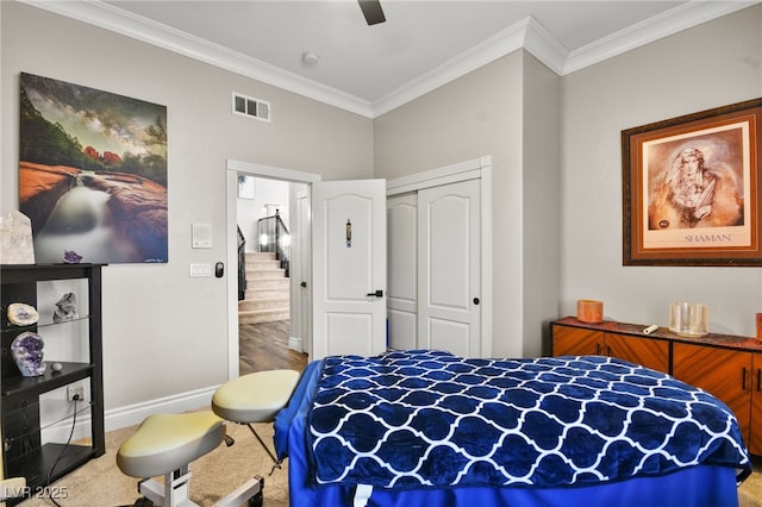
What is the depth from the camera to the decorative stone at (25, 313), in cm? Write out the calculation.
Opposite edges: (6, 314), (39, 314)
Physical span parallel to the image plane ≈ 18.6 cm
Apparent span = 39 − 6 = 33 px
Focal length ≈ 350 px
Distance = focal length × physical span ÷ apparent span = 350 × 18.6 ÷ 33 = 197.3 cm
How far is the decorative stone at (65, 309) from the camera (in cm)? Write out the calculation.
Opposite edges: (66, 293), (66, 322)
Physical span parallel to the image plane ≈ 19.3 cm
Apparent span = 322 − 293 = 29 px
Distance = focal length × physical span ÷ apparent span = 350 × 19.3 ÷ 29 = 232.9 cm
